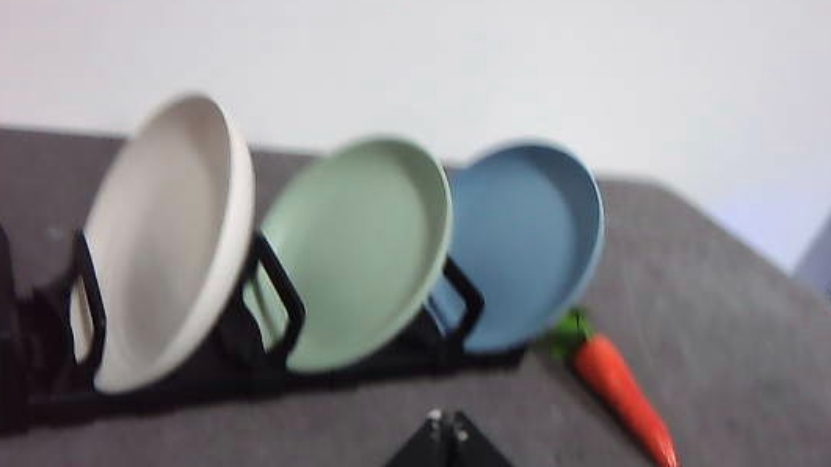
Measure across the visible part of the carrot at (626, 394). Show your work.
Physical size ≈ 12.0 cm
Edge pixels: (581, 343), (673, 448)
Size in the image = sqrt((673 - 581)^2 + (448 - 343)^2) = 140 px
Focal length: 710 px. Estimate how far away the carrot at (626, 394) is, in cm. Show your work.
Depth = focal length * physical size / size in the image = 710 * 12.0 / 140 = 60.9 cm
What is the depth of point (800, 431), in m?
0.71
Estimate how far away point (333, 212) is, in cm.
58.3
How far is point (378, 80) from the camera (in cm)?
88.9
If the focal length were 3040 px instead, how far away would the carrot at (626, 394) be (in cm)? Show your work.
Depth = focal length * physical size / size in the image = 3040 * 12.0 / 140 = 260.6 cm
